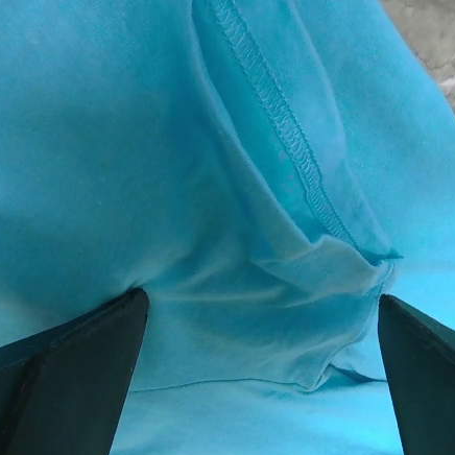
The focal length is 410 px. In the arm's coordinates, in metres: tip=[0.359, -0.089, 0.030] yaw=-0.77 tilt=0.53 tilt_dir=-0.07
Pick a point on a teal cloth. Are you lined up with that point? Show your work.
Teal cloth: pixel (257, 162)
Going straight down, the gripper lands at: (248, 284)
Offset right in the picture ≈ 0.006 m
Offset up in the picture ≈ 0.047 m
Picture right, in the arm's axes = (cos(yaw), sin(yaw)) = (cos(-0.77), sin(-0.77)) = (0.718, -0.696)
Picture up, in the arm's axes = (-sin(yaw), cos(yaw)) = (0.696, 0.718)
Move = offset right × picture right + offset up × picture up = 0.006 × (0.718, -0.696) + 0.047 × (0.696, 0.718) = (0.037, 0.030) m
New position = tip + move = (0.359, -0.089) + (0.037, 0.030) = (0.396, -0.059) m
Length of the move = √(0.037² + 0.030²) = 0.048 m
Lined up (within 0.02 m)? 0.048 ≥ 0.02, so no
